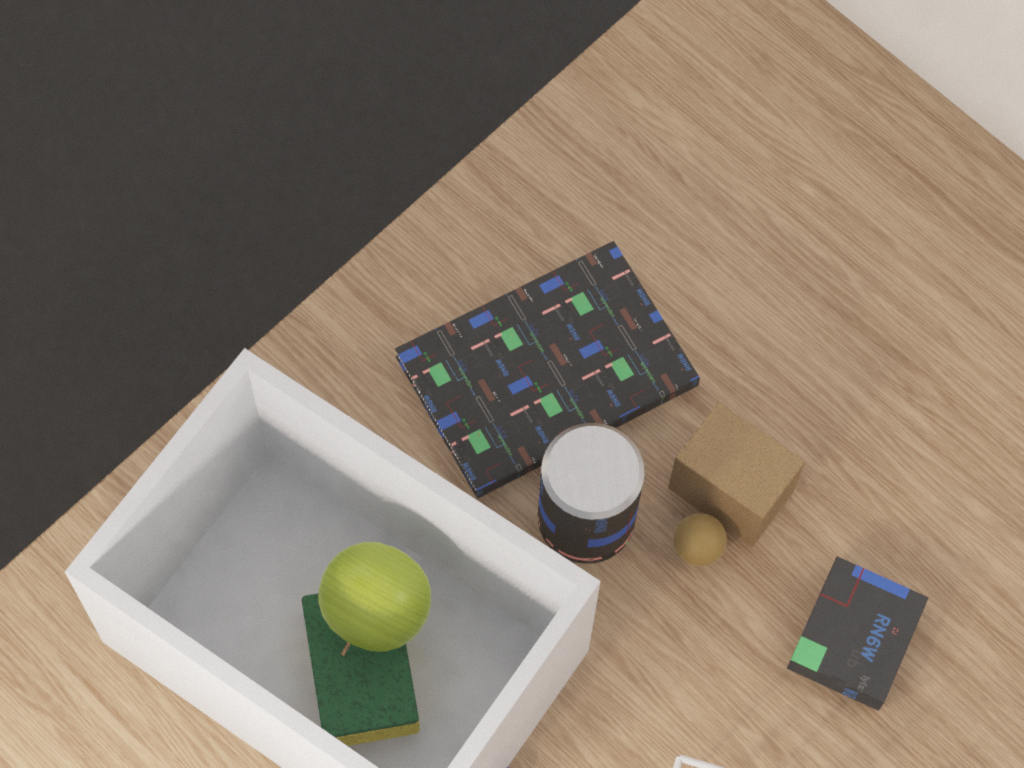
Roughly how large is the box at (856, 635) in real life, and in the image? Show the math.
Real size: about 9.3 cm
Edges: (833, 689), (883, 577)
Size in the image = sqrt((883 - 833)^2 + (689 - 577)^2) = 123 px
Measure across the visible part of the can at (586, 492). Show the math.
Real size: about 7.1 cm
Edges: (540, 485), (638, 501)
Size in the image = sqrt((638 - 540)^2 + (501 - 485)^2) = 99 px
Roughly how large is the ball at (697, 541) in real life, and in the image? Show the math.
Real size: about 3.9 cm
Edges: (681, 558), (718, 521)
Size in the image = sqrt((718 - 681)^2 + (558 - 521)^2) = 52 px
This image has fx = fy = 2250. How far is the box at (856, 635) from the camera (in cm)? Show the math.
Distance from the camera = focal length * real size / size in the image = 2250 * 9.3 / 123 = 170.1 cm
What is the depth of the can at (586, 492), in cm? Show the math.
Distance from the camera = focal length * real size / size in the image = 2250 * 7.1 / 99 = 161.4 cm
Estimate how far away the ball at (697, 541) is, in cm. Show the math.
Distance from the camera = focal length * real size / size in the image = 2250 * 3.9 / 52 = 168.8 cm
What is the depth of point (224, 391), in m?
1.563
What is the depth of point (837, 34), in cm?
188.0
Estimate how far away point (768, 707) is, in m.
1.657
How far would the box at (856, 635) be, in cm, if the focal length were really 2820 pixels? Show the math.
Distance from the camera = focal length * real size / size in the image = 2820 * 9.3 / 123 = 213.2 cm
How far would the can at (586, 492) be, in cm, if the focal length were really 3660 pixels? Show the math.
Distance from the camera = focal length * real size / size in the image = 3660 * 7.1 / 99 = 262.5 cm
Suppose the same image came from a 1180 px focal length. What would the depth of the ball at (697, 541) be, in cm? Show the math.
Distance from the camera = focal length * real size / size in the image = 1180 * 3.9 / 52 = 88.5 cm
